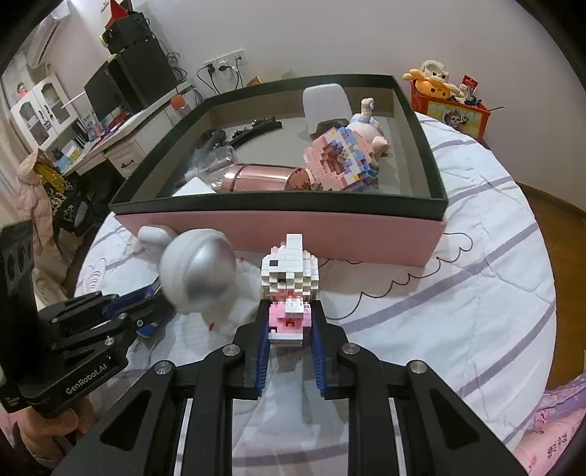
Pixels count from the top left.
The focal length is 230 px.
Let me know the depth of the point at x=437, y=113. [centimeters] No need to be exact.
61

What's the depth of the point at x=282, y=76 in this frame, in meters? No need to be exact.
0.76

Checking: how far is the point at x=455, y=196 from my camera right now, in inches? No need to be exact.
6

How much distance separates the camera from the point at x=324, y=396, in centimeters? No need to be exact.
6

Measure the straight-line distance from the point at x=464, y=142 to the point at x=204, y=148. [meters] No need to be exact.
0.32

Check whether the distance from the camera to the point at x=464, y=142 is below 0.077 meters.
No

